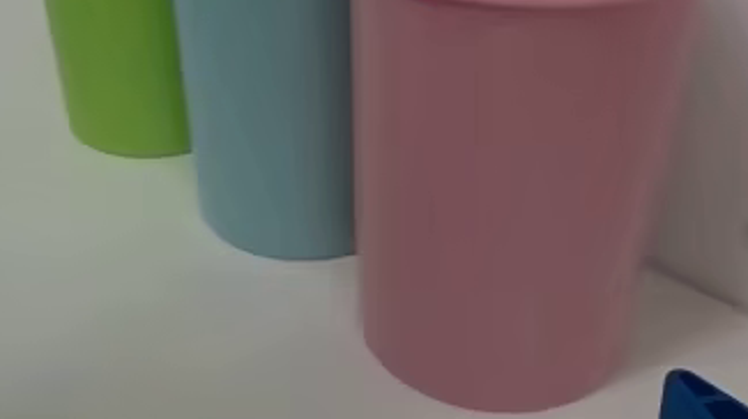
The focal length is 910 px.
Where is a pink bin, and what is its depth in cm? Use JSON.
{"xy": [516, 107], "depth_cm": 36.6}
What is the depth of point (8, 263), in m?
0.571
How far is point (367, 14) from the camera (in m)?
0.393
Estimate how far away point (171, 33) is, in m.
0.624
